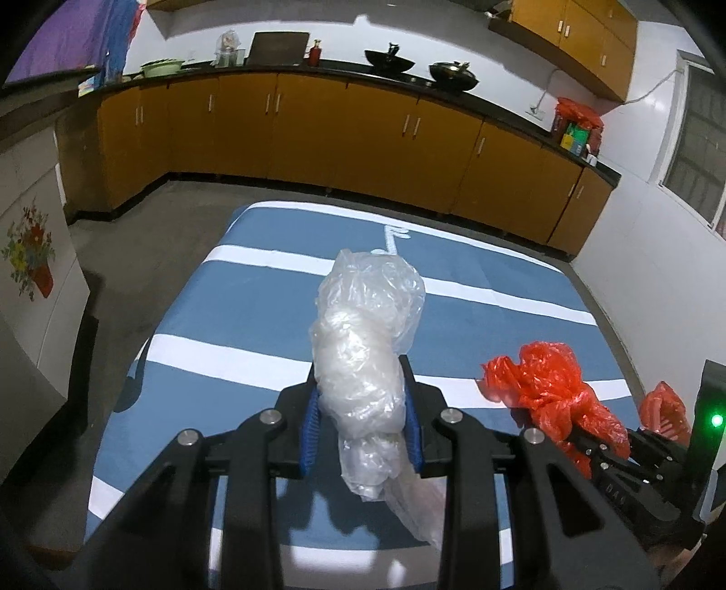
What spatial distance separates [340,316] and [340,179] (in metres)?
1.561

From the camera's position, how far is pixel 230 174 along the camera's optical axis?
146.6 centimetres

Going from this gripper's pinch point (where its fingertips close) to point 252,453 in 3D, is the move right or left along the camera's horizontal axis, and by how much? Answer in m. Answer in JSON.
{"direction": "left", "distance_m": 0.027}

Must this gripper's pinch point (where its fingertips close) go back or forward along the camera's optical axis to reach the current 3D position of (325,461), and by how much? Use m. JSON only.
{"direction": "forward", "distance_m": 0.020}

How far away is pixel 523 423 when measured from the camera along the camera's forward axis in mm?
193

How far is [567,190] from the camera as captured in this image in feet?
4.537

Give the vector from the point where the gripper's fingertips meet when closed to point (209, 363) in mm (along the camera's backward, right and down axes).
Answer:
(-51, -113, 15)

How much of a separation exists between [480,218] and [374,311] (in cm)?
175.8

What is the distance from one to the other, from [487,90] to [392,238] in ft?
6.540

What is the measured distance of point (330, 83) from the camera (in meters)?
1.127

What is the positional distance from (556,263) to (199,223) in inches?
91.18

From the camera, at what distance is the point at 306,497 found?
0.131m

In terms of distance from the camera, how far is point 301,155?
140.5 centimetres

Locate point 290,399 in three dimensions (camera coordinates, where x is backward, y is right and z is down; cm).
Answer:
(-8.5, -2.3, 3.4)

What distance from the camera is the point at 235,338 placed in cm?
20.4

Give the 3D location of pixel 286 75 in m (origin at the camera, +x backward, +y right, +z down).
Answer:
(-1.084, -0.398, -1.163)

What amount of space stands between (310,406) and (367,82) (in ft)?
5.041

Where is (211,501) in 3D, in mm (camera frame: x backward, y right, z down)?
(-52, -41, 55)

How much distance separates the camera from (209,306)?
0.723ft

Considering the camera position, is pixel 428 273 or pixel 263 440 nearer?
pixel 263 440

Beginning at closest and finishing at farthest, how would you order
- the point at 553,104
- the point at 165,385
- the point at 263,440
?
1. the point at 263,440
2. the point at 165,385
3. the point at 553,104

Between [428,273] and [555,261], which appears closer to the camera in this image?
[428,273]

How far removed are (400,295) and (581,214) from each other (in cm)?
214.1

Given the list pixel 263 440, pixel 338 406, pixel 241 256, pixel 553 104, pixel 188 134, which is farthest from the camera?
pixel 553 104

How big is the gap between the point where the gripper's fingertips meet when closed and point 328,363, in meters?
0.038

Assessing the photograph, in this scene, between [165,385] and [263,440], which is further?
[165,385]

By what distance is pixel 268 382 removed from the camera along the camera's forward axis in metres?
0.184
